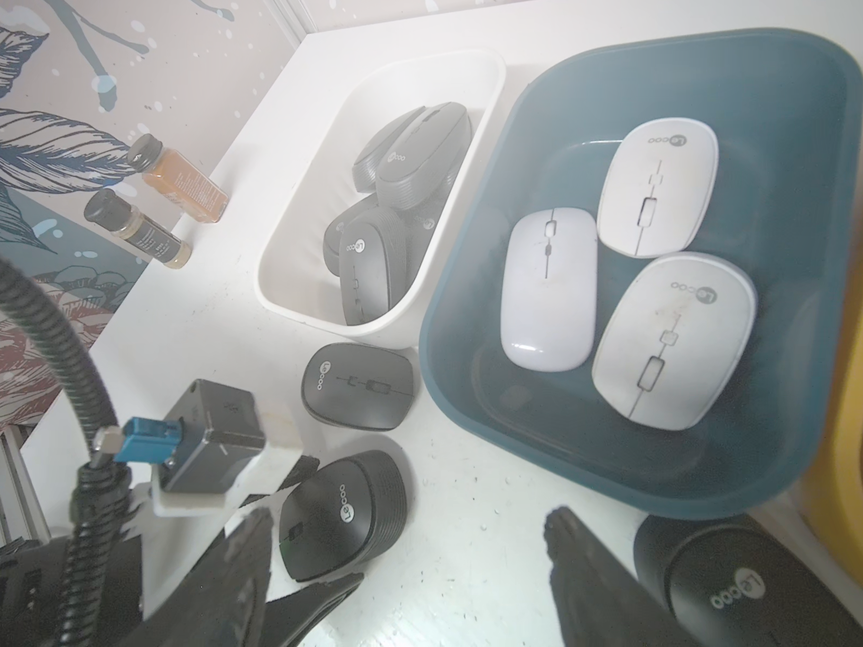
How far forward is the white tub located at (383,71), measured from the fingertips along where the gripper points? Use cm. Approximately 34.5 centimeters
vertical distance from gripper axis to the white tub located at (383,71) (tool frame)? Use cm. Up 13.0 centimeters
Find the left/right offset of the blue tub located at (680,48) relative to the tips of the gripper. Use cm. Right 15.7 centimeters
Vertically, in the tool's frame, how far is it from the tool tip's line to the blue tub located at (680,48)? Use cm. Up 12.5 centimeters
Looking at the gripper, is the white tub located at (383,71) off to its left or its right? Left
